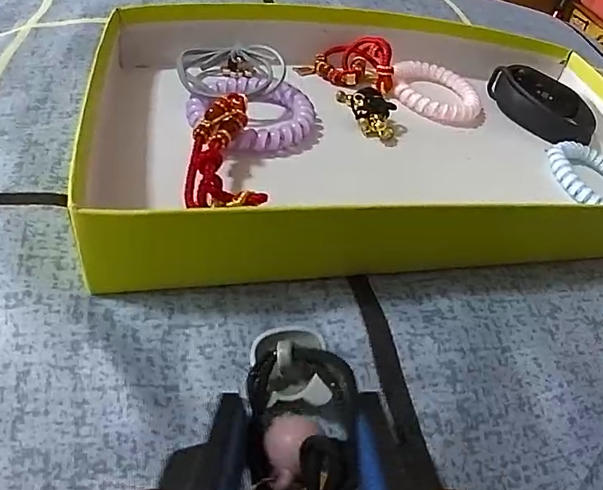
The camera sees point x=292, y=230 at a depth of 13.5 cm.
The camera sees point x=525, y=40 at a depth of 27.1 cm.
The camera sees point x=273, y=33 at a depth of 24.1 cm.
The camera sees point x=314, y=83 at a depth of 23.9 cm.
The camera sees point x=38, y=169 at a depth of 17.3 cm.
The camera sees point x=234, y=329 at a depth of 14.1 cm.
